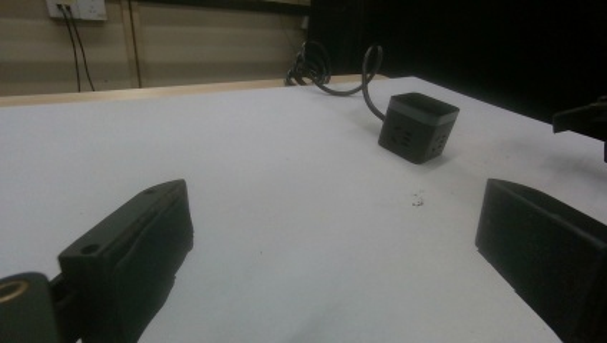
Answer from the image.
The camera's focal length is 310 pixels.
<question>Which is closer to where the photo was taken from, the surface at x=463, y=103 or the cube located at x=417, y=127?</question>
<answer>The cube located at x=417, y=127.</answer>
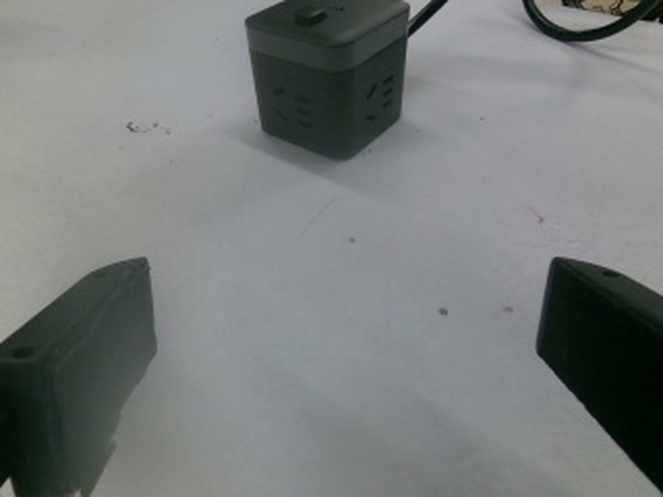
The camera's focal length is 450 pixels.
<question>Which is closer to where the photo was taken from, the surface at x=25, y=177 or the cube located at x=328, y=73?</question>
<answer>The cube located at x=328, y=73.</answer>
